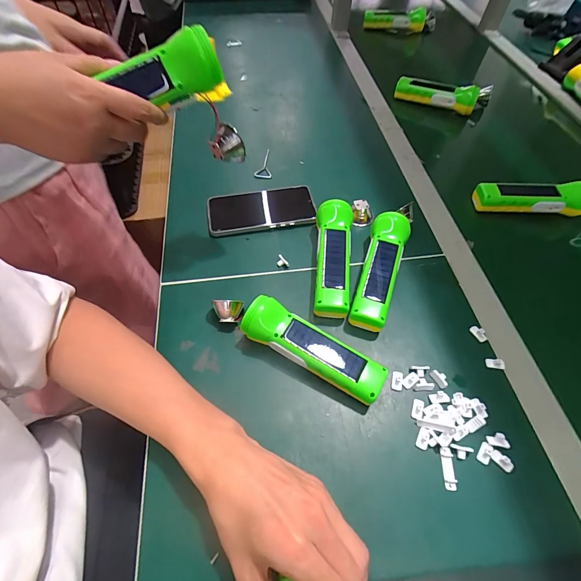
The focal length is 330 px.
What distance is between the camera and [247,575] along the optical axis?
240 mm

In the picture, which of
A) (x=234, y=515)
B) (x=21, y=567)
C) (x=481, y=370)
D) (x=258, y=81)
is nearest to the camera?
(x=234, y=515)

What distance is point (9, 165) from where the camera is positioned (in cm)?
29.3

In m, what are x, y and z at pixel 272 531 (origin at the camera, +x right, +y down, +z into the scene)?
(-0.013, 0.166, 0.228)

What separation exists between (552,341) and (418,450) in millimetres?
558

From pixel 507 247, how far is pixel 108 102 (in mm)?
640

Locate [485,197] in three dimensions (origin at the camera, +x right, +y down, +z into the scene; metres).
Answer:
(0.302, -0.144, 0.513)

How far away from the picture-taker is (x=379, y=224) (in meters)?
0.448

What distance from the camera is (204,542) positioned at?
288 millimetres

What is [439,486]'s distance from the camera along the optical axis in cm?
31.7

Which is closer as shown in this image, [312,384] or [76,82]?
[76,82]

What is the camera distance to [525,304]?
0.675 meters

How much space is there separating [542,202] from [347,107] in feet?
1.422

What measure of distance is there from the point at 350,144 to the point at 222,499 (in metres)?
0.711

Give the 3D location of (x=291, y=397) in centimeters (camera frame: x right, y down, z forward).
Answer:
(0.1, 11.6, 36.1)

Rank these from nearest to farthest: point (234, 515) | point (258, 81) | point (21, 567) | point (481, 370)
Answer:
1. point (234, 515)
2. point (21, 567)
3. point (481, 370)
4. point (258, 81)

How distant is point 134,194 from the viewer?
814 millimetres

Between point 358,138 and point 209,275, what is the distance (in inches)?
19.91

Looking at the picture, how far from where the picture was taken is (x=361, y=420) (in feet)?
1.146

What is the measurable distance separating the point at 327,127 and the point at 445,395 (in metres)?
0.599

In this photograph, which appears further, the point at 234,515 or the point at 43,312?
the point at 43,312

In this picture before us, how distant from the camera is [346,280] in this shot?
15.81 inches

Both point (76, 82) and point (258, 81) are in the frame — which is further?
point (258, 81)
